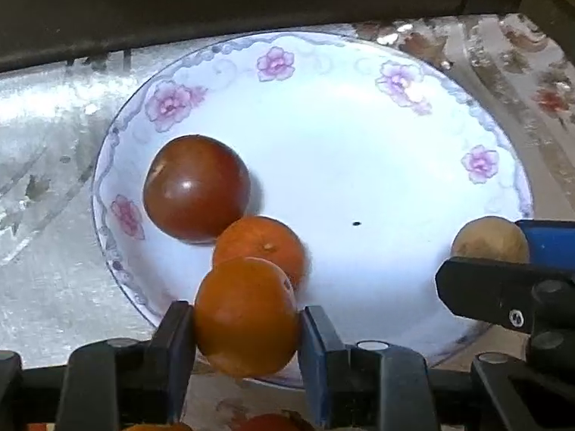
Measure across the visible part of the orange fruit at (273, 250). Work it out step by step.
Actual span ~ 3.3 cm
Edges: (219, 236), (306, 259)
Span in the image = sqrt((306 - 219)**2 + (259 - 236)**2) = 90 px
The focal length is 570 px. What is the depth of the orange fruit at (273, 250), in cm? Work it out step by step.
Distance = focal length * actual span / span in the image = 570 * 3.3 / 90 = 20.9 cm
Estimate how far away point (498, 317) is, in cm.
14.2
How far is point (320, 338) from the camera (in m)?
0.119
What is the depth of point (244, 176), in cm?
21.5
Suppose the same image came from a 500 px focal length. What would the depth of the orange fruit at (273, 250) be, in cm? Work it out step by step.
Distance = focal length * actual span / span in the image = 500 * 3.3 / 90 = 18.3 cm
